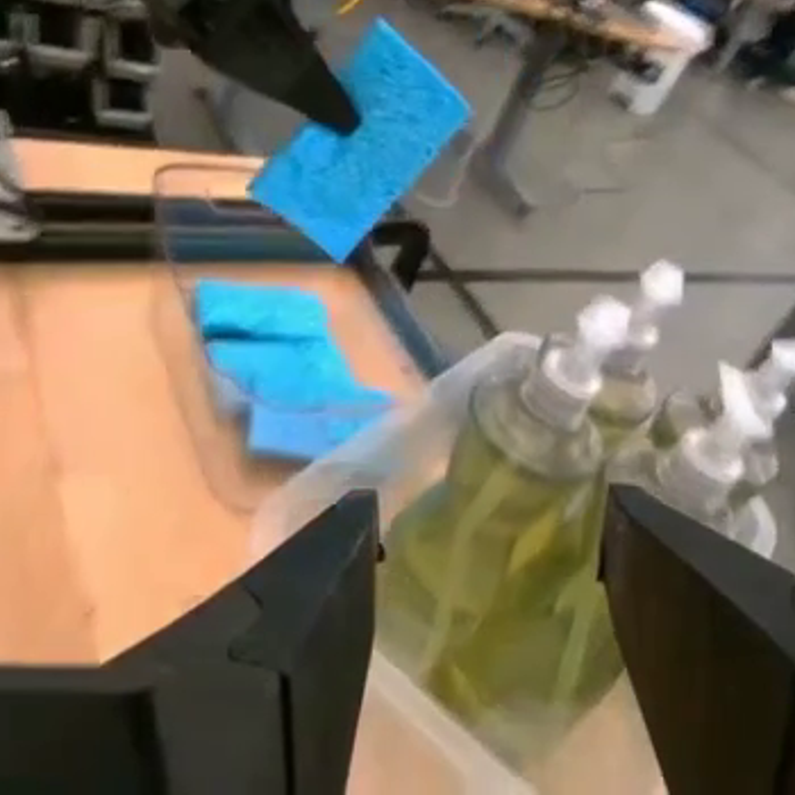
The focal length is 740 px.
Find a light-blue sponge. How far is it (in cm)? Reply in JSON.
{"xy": [335, 178], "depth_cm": 38.2}
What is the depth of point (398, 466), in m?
0.360
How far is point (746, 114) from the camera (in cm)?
551.9
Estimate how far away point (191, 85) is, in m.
2.782
